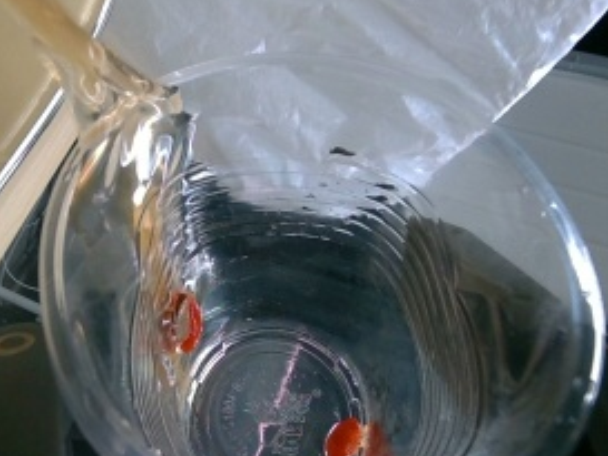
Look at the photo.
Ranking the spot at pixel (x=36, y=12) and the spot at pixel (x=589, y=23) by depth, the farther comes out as the spot at pixel (x=589, y=23).
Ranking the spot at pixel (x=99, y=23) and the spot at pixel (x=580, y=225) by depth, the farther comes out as the spot at pixel (x=580, y=225).
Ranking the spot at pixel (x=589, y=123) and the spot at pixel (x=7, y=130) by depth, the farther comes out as the spot at pixel (x=589, y=123).
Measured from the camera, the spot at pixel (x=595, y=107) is 13.2 in away.
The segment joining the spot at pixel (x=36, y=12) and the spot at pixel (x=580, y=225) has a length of 12.0 in.
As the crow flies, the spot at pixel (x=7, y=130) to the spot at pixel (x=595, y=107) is 13.7 in.
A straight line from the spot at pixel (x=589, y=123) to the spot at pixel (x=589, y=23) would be 9.2 in long.
